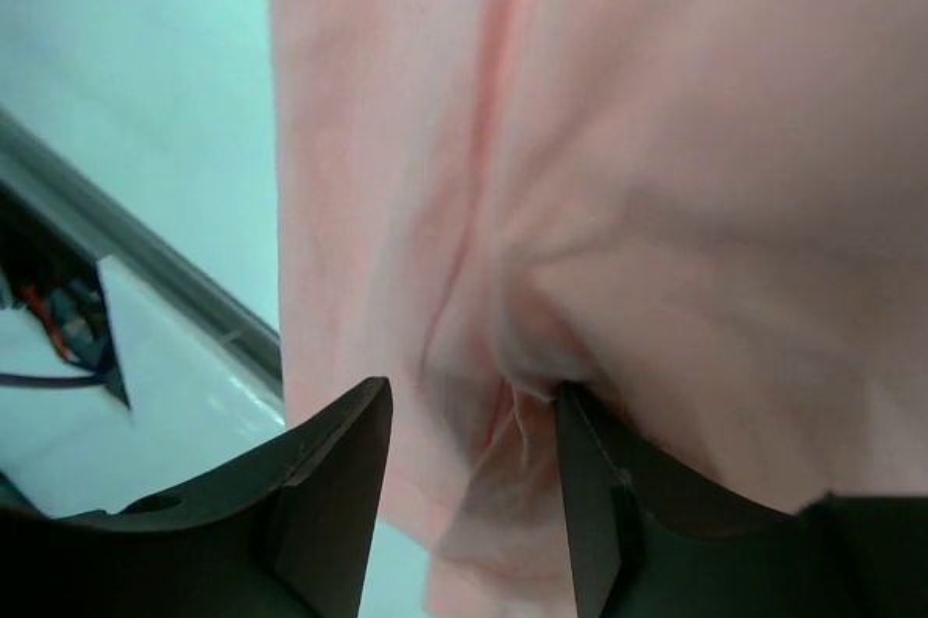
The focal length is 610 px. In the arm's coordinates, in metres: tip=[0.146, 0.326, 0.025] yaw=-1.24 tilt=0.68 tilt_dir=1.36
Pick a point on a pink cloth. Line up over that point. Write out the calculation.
Pink cloth: at (688, 181)
Going straight down, the gripper lands at: (483, 388)
Error right in the picture ≈ 0.041 m
Error up in the picture ≈ 0.060 m
Picture right, in the arm's axes = (cos(yaw), sin(yaw)) = (cos(-1.24), sin(-1.24)) = (0.325, -0.946)
Picture up, in the arm's axes = (-sin(yaw), cos(yaw)) = (0.946, 0.325)
Move = error right * picture right + error up * picture up = 0.041 * (0.325, -0.946) + 0.060 * (0.946, 0.325) = (0.070, -0.019) m
Target = tip + move = (0.146, 0.326) + (0.070, -0.019) = (0.216, 0.307) m
Distance to move = sqrt(0.070^2 + (-0.019)^2) = 0.073 m
Lined up before the move (within 0.02 m)? 0.073 >= 0.02, so no
